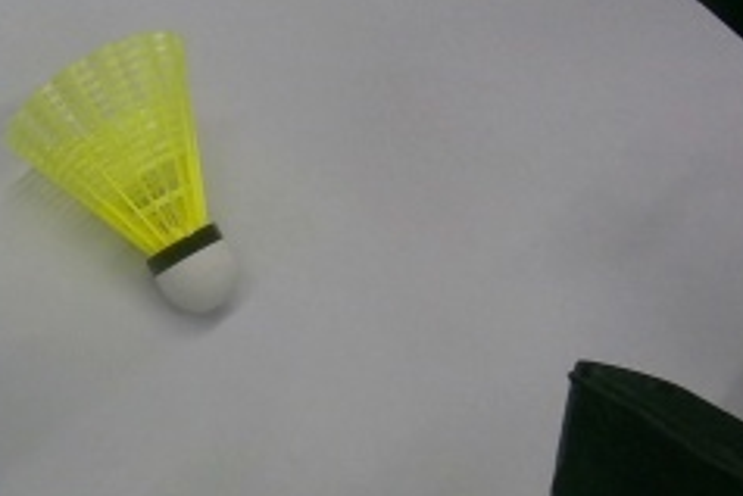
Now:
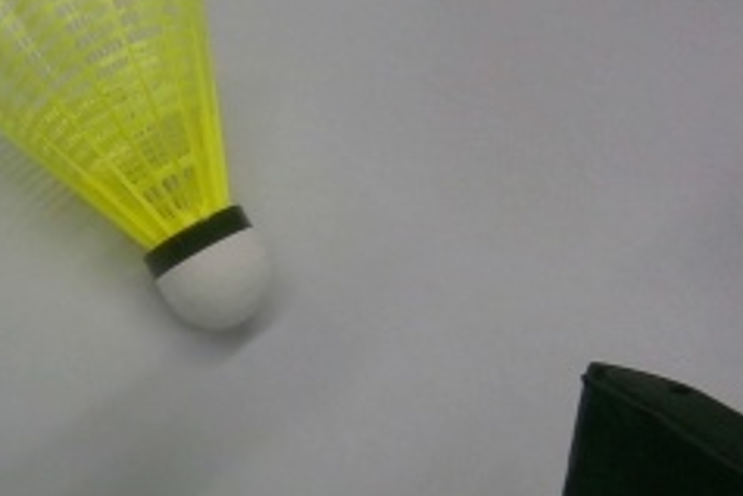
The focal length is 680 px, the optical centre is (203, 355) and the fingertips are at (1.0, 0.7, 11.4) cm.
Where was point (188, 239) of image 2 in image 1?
[178, 248]
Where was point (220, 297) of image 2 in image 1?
[202, 290]
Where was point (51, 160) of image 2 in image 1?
[77, 190]
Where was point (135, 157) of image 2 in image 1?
[140, 189]
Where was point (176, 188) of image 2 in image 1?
[169, 211]
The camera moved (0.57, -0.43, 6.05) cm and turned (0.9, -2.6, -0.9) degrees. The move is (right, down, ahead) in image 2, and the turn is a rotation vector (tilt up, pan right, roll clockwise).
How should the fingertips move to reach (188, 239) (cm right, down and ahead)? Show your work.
Match in image 1: (178, 248)
Lens distortion: small
Corrected for the turn = (178, 248) rotated by (-0.9, 2.6, 0.9) degrees = (210, 259)
Shift in x = 210 - 188 = 22 px
Pixels from centre = 210 - 203 = 7 px
Depth = (focal length * move right - pixels from centre * move ahead) / shift = (680 * 0.57 - 7 * 6.05) / 22 = (387.6 - 42.35) / 22 = 345.25 / 22 = 15.7 cm
Right of the camera = (x - centre x) * depth / focal length = (188 - 203) * 15.7 / 680 = -0.3 cm
Down from the camera = (y - centre y) * depth / focal length = (239 - 355) * 15.7 / 680 = -2.7 cm
From the fingertips = (right, down, depth) - fingertips = (-0.3, -2.7, 15.7) - (1.0, 0.7, 11.4) = (-1.3, -3.4, 4.3) cm
Between the fingers? no
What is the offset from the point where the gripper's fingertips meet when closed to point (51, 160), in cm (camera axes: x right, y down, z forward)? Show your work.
Match in image 1: (77, 190)
Lens distortion: small
Corrected for the turn = (77, 190) rotated by (-0.9, 2.6, 0.9) degrees = (112, 201)
Shift in x = 112 - 51 = 61 px
Pixels from centre = 112 - 203 = -91 px
Depth = (focal length * move right - pixels from centre * move ahead) / shift = (680 * 0.57 - (-91) * 6.05) / 61 = (387.6 - (-550.55)) / 61 = 938.15 / 61 = 15.4 cm
Right of the camera = (x - centre x) * depth / focal length = (51 - 203) * 15.4 / 680 = -3.4 cm
Down from the camera = (y - centre y) * depth / focal length = (160 - 355) * 15.4 / 680 = -4.4 cm
From the fingertips = (right, down, depth) - fingertips = (-3.4, -4.4, 15.4) - (1.0, 0.7, 11.4) = (-4.4, -5.1, 4.0) cm
Between the fingers? no
